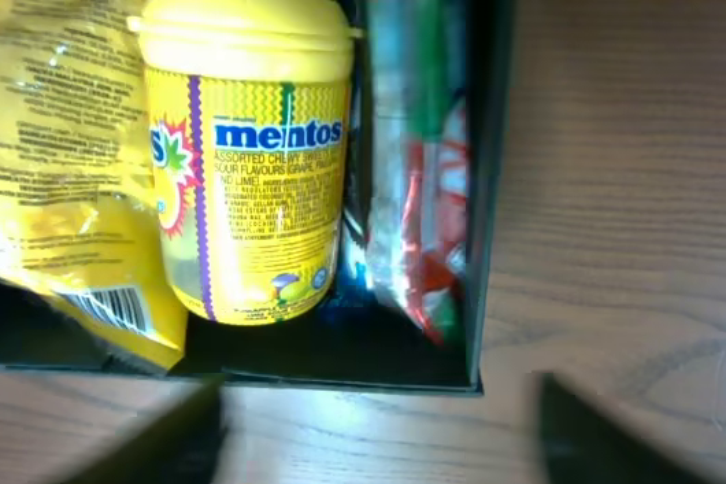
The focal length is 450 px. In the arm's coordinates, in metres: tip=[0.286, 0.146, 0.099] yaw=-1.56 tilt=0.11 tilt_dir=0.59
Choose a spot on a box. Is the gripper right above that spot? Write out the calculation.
Box: pixel (2, 329)
Where the gripper would land: (384, 298)
Error right in the image ≈ -0.133 m
Error up in the image ≈ -0.015 m
Image right, in the arm's axes = (cos(yaw), sin(yaw)) = (cos(-1.56), sin(-1.56)) = (0.011, -1.000)
Image up, in the arm's axes = (-sin(yaw), cos(yaw)) = (1.000, 0.011)
Move = error right · image right + error up · image up = -0.133 · (0.011, -1.000) + (-0.015) · (1.000, 0.011) = (-0.016, 0.133) m
Goal = tip + move = (0.286, 0.146) + (-0.016, 0.133) = (0.270, 0.279) m
Distance to move = √((-0.016)² + 0.133²) = 0.134 m
Lined up (within 0.02 m)? 0.134 ≥ 0.02, so no
